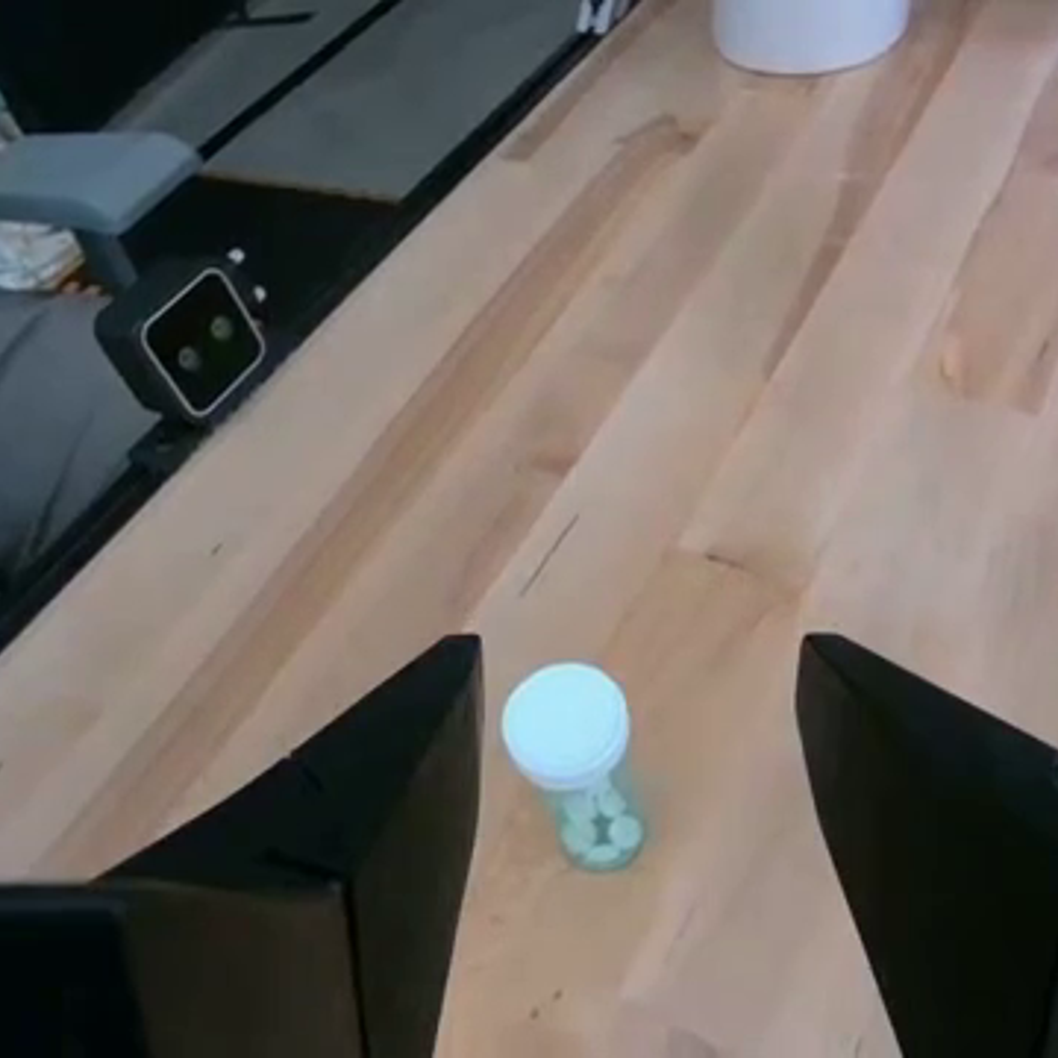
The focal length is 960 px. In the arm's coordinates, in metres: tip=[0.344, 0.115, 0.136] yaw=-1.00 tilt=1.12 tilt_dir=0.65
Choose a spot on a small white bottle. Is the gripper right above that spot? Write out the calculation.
Small white bottle: at (568, 718)
Where the gripper would land: (722, 1043)
Offset right in the image ≈ -0.025 m
Offset up in the image ≈ 0.047 m
Image right, in the arm's axes = (cos(yaw), sin(yaw)) = (cos(-1.00), sin(-1.00)) = (0.540, -0.841)
Image up, in the arm's axes = (-sin(yaw), cos(yaw)) = (0.841, 0.540)
Move = offset right * image right + offset up * image up = -0.025 * (0.540, -0.841) + 0.047 * (0.841, 0.540) = (0.026, 0.046) m
New position = tip + move = (0.344, 0.115) + (0.026, 0.046) = (0.370, 0.161) m
Length of the move = sqrt(0.026^2 + 0.046^2) = 0.053 m
Lined up (within 0.02 m)? 0.053 >= 0.02, so no
